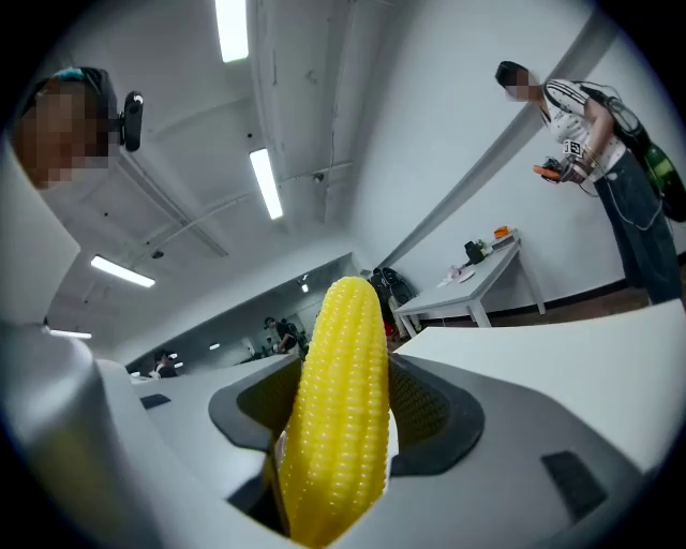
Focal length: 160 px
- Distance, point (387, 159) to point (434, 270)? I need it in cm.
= 175.2
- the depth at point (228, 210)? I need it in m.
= 2.411
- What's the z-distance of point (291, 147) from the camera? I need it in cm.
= 192.7
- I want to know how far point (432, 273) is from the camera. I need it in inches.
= 91.5
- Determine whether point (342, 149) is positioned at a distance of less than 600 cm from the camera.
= yes
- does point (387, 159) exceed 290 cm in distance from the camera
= no
